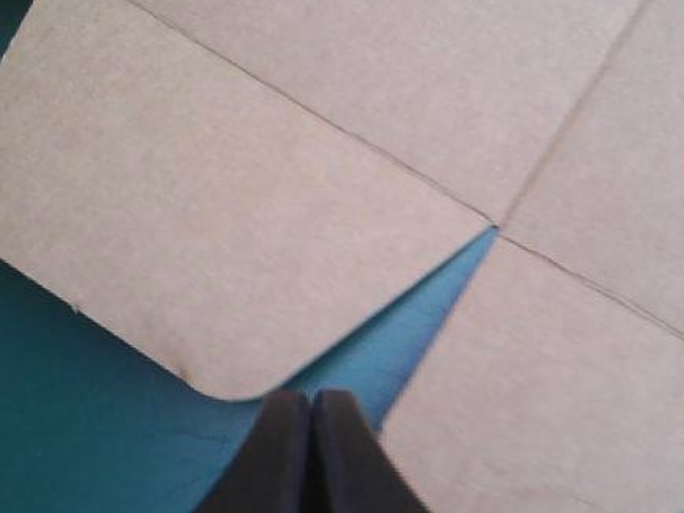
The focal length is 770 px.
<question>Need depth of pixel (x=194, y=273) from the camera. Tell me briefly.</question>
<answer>Looks like 24.5 cm.</answer>
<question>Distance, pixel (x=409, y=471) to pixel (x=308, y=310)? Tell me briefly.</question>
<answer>~5.6 cm</answer>
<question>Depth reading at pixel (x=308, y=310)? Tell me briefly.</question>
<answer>Looks like 24.1 cm.</answer>
